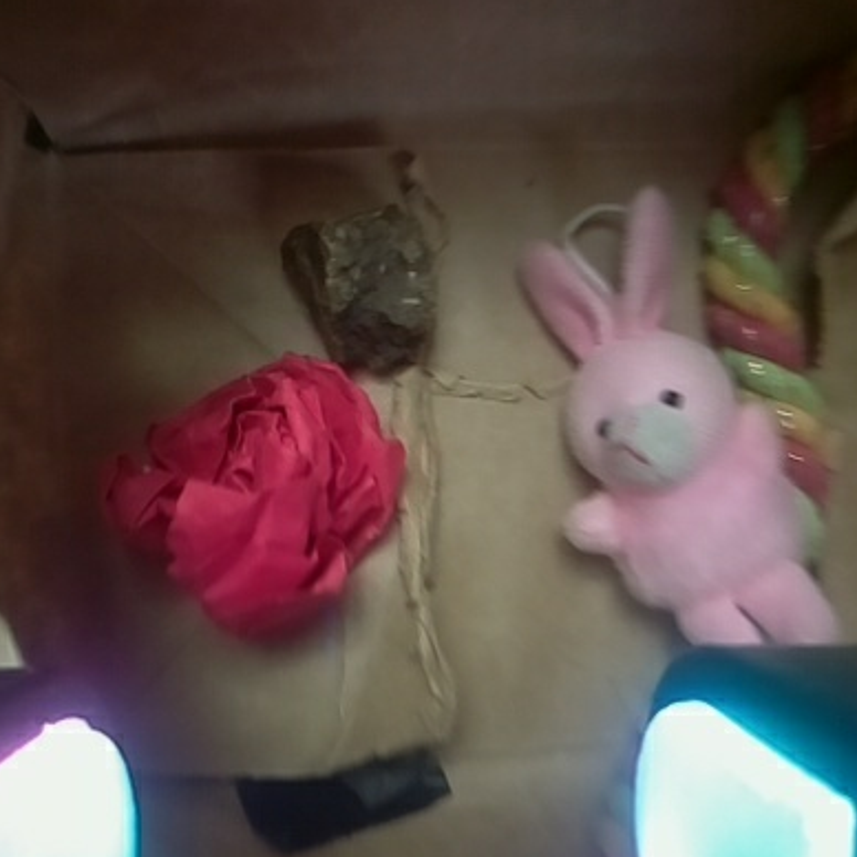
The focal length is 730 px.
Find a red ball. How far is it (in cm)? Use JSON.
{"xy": [257, 489], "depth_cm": 13.2}
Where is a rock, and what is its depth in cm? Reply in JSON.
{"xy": [369, 288], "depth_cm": 15.0}
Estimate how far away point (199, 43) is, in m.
0.15
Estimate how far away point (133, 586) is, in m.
0.16
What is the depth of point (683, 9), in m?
0.15
